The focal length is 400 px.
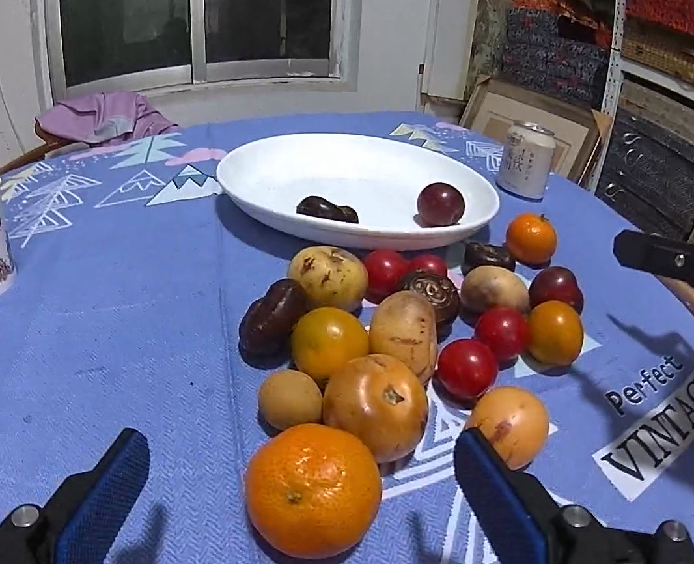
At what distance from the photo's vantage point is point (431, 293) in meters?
0.221

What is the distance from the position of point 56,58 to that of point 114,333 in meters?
1.462

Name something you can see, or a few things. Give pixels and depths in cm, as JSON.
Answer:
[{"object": "big mandarin", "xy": [314, 490], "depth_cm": 10.6}, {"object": "blue tablecloth", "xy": [112, 352], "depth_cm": 19.0}]

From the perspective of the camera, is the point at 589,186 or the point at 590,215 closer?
the point at 590,215

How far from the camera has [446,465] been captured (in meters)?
0.159

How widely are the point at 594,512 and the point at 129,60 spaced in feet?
5.403

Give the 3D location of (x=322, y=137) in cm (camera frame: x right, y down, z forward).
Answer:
(-2.5, -16.9, 44.8)

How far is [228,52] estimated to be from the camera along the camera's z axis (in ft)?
4.205

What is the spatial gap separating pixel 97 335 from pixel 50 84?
1431 millimetres

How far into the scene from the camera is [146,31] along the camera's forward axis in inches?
44.06

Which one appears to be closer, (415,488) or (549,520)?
(549,520)

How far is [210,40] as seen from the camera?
1.226m

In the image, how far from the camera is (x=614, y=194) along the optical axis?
44.08 inches

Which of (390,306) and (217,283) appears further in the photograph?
(217,283)

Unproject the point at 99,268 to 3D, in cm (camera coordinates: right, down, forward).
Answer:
(-18.1, -1.4, 25.6)

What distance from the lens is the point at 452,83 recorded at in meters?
1.533

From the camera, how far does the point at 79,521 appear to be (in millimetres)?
56

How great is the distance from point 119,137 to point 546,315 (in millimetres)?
1093
